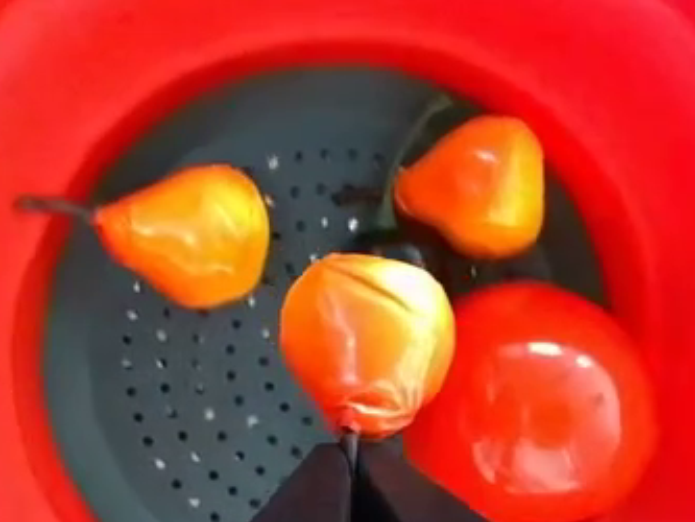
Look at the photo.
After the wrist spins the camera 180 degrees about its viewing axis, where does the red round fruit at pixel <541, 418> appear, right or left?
left
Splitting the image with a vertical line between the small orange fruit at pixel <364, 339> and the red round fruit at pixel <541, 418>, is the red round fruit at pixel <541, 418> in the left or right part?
right
